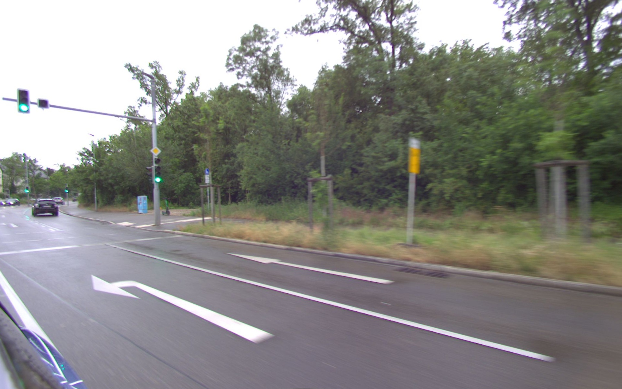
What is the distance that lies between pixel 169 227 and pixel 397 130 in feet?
42.5

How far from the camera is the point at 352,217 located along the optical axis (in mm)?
14985

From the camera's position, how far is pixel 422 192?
1501 centimetres

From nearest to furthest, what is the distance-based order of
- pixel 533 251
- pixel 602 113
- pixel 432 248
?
pixel 533 251 → pixel 432 248 → pixel 602 113

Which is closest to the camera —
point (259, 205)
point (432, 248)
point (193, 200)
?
point (432, 248)

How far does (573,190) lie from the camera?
11894 millimetres

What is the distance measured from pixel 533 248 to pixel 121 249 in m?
10.9

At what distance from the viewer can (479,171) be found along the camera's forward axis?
13.8m

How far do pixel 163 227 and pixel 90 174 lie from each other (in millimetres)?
24047

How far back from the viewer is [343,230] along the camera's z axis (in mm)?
9015

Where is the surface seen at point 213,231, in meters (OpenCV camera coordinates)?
(-3.60, 1.46, 12.63)

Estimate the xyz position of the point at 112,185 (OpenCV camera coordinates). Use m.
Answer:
(-20.26, -0.76, 33.85)

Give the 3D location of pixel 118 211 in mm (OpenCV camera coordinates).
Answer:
(-18305, 1675, 31441)

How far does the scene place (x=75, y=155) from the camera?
117 ft

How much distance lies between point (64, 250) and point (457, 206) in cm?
1423

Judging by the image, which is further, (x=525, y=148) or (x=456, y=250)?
(x=525, y=148)

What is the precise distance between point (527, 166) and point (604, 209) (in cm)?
281

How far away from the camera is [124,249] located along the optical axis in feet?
32.6

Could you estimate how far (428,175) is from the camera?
14.5 m

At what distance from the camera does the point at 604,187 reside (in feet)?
36.2

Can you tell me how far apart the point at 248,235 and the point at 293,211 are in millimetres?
6590

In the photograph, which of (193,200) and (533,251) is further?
(193,200)

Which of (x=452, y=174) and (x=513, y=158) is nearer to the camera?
(x=513, y=158)
